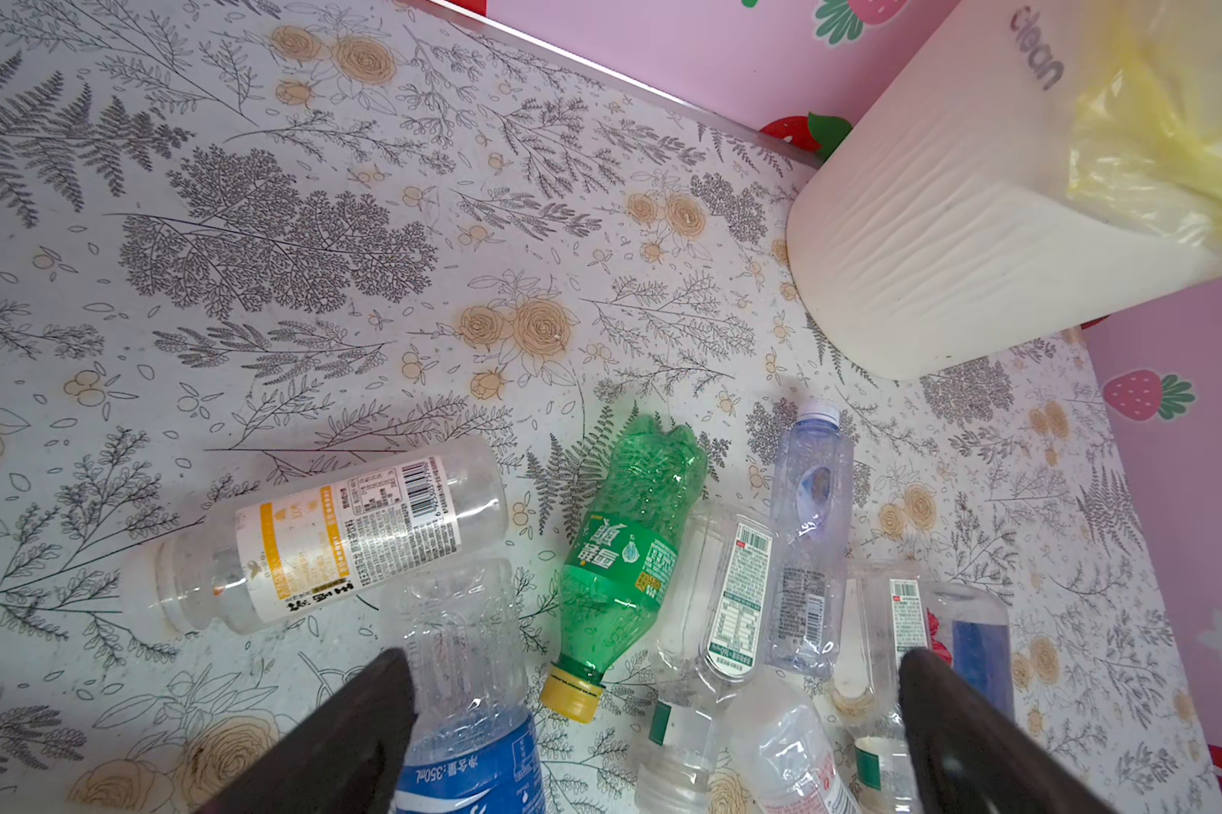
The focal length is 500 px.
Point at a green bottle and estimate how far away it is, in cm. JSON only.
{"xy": [618, 567], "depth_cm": 26.8}
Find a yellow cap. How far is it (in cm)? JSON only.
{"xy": [569, 694], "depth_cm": 25.6}
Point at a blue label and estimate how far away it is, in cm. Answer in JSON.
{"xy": [490, 781], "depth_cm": 21.7}
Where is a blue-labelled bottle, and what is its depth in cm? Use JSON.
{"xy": [455, 685], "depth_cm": 22.4}
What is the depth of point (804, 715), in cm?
28.7
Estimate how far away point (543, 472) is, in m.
0.327
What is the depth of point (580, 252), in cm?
38.7
